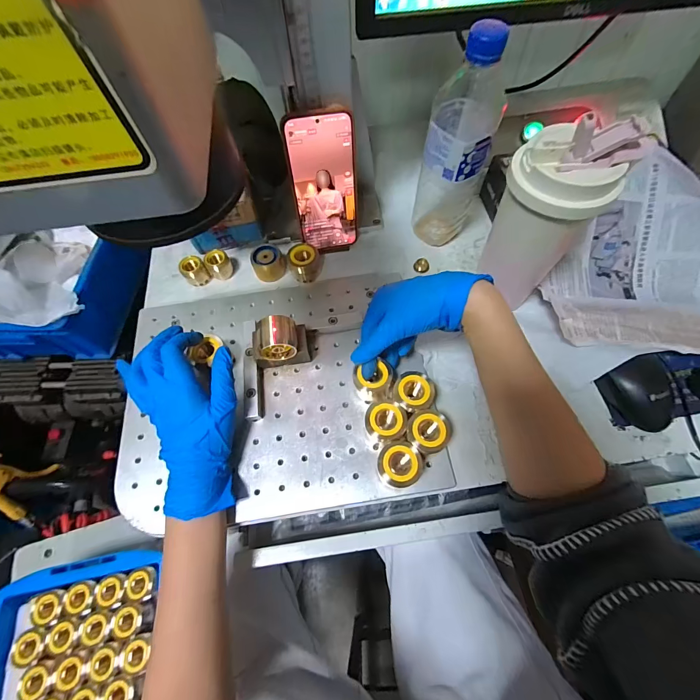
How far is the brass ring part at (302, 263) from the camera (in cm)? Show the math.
Edges: (304, 242), (304, 283)
True span: about 5.3 cm
Span in pixels = 283 - 242 = 41 px
Focal length: about 340 px
Distance = focal length * true span / span in pixels = 340 * 5.3 / 41 = 44.0 cm
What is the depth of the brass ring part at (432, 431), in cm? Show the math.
Edges: (430, 409), (430, 453)
True span: about 4.4 cm
Span in pixels = 453 - 409 = 44 px
Distance = focal length * true span / span in pixels = 340 * 4.4 / 44 = 34.0 cm
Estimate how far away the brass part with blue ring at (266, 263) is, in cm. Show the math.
Edges: (268, 244), (268, 282)
True span: about 5.1 cm
Span in pixels = 282 - 244 = 38 px
Distance = focal length * true span / span in pixels = 340 * 5.1 / 38 = 45.6 cm
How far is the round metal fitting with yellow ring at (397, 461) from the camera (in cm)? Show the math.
Edges: (400, 441), (400, 488)
True span: about 4.5 cm
Span in pixels = 488 - 441 = 47 px
Distance = focal length * true span / span in pixels = 340 * 4.5 / 47 = 32.6 cm
